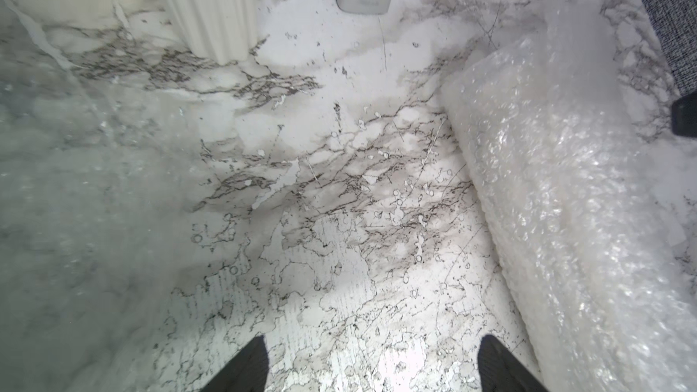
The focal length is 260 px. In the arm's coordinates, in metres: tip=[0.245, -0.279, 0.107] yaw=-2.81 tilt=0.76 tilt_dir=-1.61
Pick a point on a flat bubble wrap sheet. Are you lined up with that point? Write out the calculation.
Flat bubble wrap sheet: pixel (66, 205)
Going straight down, the gripper lands at: (321, 307)
Error right in the image: about -0.151 m
Error up in the image: about 0.060 m
Image right, in the arm's axes = (cos(yaw), sin(yaw)) = (cos(-2.81), sin(-2.81)) = (-0.946, -0.326)
Image up, in the arm's axes = (-sin(yaw), cos(yaw)) = (0.326, -0.946)
Move = error right * image right + error up * image up = -0.151 * (-0.946, -0.326) + 0.060 * (0.326, -0.946) = (0.162, -0.008) m
New position = tip + move = (0.245, -0.279) + (0.162, -0.008) = (0.407, -0.287) m
Length of the move = sqrt(0.162^2 + (-0.008)^2) = 0.162 m
Lined up (within 0.02 m)? 0.162 >= 0.02, so no
